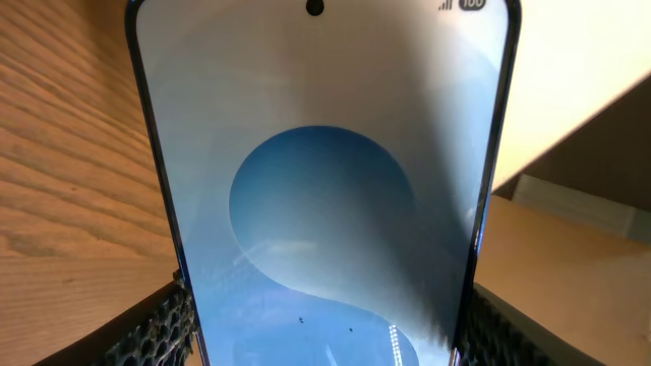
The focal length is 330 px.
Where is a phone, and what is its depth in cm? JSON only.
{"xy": [323, 103], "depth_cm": 7.0}
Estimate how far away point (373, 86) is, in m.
0.068
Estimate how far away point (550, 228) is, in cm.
84.0
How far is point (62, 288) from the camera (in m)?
0.220
